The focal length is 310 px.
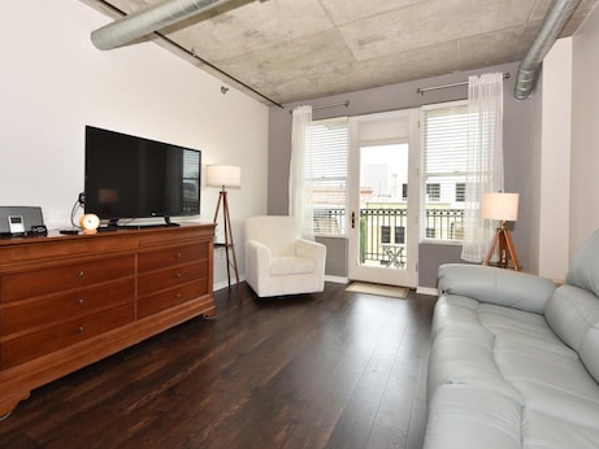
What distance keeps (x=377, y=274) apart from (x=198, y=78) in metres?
3.39

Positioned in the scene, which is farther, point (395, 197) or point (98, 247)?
point (395, 197)

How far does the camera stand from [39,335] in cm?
176

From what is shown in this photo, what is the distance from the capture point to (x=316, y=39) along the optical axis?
9.39ft

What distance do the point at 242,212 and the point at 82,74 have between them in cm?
246

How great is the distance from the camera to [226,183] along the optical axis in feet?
11.3

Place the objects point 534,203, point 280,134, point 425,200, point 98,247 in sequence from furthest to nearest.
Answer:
1. point 280,134
2. point 425,200
3. point 534,203
4. point 98,247

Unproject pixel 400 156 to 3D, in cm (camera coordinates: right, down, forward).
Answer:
(133, -92, 415)

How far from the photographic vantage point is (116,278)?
218 cm

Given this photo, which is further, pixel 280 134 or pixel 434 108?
pixel 280 134

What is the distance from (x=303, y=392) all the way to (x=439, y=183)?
302 cm

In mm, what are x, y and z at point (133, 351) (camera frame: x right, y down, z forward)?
(-1262, 945, 2351)

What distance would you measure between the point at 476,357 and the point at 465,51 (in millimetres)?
3083

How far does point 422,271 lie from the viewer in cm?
407

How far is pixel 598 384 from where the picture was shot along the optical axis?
1.27 m

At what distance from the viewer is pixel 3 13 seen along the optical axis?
186 centimetres

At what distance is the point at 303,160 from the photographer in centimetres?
452

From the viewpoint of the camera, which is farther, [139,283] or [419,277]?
[419,277]

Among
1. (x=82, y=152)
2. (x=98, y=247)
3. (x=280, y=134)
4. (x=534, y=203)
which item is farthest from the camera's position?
(x=280, y=134)

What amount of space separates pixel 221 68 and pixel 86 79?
1492 mm

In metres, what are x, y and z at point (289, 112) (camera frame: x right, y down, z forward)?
(-0.18, -1.77, 4.75)

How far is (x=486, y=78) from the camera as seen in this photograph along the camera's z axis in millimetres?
3480

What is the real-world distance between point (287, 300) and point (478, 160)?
2679 mm
